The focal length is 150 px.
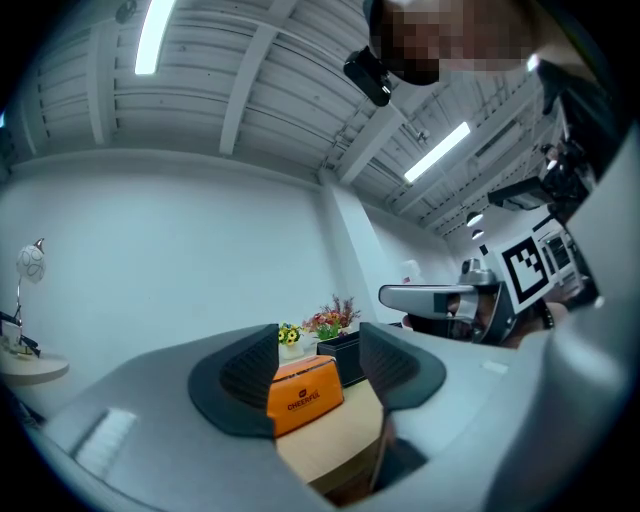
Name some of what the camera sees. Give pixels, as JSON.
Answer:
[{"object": "box", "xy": [303, 394]}]

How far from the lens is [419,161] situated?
1.736 m

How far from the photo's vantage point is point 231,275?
3.548 feet

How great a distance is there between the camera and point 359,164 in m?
1.869

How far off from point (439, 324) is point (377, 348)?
0.433 ft

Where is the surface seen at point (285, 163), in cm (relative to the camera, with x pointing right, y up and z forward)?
(-47.8, 122.6, 185.4)

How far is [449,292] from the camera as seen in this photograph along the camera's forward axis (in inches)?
4.94

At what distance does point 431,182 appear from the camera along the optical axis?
246.3 centimetres

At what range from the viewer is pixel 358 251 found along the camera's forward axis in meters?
1.510

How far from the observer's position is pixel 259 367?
0.069 meters

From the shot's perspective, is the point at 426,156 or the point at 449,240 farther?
the point at 449,240

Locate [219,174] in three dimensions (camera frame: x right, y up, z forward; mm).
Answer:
(-1095, 855, 1348)

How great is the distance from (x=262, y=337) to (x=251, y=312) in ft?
3.824

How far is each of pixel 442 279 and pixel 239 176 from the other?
4.703 m

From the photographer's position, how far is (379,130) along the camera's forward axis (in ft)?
4.825

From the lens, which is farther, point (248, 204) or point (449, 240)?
point (449, 240)

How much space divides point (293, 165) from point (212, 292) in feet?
6.097

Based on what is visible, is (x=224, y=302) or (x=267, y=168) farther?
(x=267, y=168)
